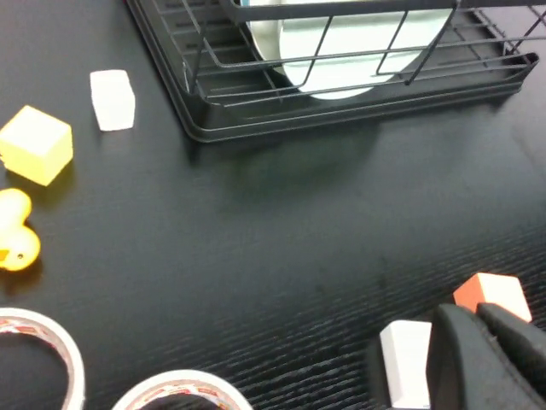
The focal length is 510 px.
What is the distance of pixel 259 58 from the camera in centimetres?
52.1

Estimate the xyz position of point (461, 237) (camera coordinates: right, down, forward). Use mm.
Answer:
(175, 24, 472)

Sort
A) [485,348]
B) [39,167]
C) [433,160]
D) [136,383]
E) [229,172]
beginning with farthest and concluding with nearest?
[433,160] → [229,172] → [39,167] → [136,383] → [485,348]

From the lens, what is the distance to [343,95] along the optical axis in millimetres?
531

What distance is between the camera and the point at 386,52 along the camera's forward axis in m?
0.51

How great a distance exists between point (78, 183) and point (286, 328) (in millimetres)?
199

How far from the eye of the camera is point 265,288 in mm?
393

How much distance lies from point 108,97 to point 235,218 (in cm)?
14.4

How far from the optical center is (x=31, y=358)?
324 millimetres

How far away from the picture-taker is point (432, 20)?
1.655 ft

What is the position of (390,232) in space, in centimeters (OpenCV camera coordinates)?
(10.6, 1.9, 45.6)

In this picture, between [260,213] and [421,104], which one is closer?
[260,213]

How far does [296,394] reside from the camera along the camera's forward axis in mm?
348

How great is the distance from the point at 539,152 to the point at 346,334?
0.35 meters

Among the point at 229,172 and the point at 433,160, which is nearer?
the point at 229,172

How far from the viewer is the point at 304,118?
1.651ft

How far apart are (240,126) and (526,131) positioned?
1.134 feet
